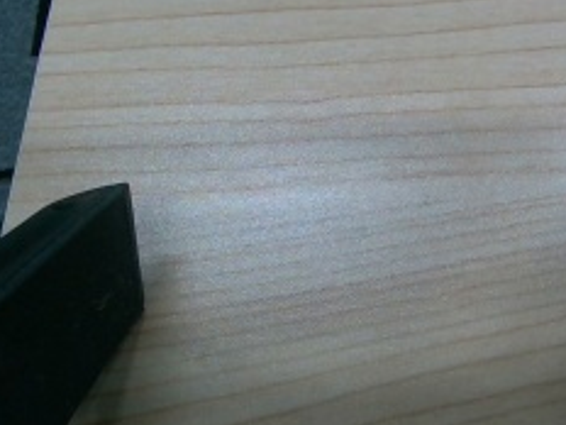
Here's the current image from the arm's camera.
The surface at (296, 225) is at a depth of 10.7 cm.
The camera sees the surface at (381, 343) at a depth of 9.7 cm.
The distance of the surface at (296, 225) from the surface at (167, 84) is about 4.6 cm.
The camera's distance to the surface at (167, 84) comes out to 12.3 cm.
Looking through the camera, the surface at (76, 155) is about 11.9 cm away.
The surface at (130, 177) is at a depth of 11.5 cm.
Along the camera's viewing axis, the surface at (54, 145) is 12.0 cm out.
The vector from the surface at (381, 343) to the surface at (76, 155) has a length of 7.5 cm.
